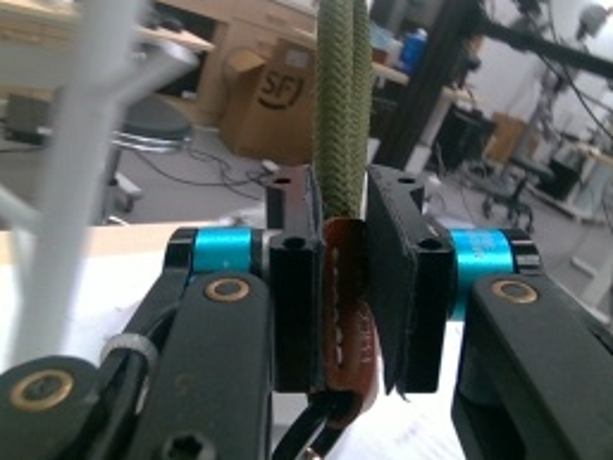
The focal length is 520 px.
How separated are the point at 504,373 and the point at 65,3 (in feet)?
4.835

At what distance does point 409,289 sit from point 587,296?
9.915 ft

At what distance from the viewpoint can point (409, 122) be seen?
1.524 meters

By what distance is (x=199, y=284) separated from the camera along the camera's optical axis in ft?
0.244

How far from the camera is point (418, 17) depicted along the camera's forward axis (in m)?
2.846

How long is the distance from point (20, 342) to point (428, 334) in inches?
7.06

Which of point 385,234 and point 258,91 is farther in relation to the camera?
point 258,91

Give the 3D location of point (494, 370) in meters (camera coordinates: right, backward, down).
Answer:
(0.024, -0.067, 0.018)

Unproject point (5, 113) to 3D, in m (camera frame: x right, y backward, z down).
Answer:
(-1.209, -2.023, -0.470)

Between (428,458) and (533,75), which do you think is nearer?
(428,458)

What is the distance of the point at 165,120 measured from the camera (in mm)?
1173

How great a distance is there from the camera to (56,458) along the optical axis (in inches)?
1.92

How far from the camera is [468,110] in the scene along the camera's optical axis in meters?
4.095

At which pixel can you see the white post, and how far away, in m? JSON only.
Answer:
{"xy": [79, 146], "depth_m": 0.171}

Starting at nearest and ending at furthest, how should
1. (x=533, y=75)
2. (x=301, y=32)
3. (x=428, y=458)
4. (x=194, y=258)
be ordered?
(x=194, y=258)
(x=428, y=458)
(x=301, y=32)
(x=533, y=75)

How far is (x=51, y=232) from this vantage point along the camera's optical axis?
183mm

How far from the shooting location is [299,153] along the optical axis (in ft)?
9.519

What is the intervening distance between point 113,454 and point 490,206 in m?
3.833
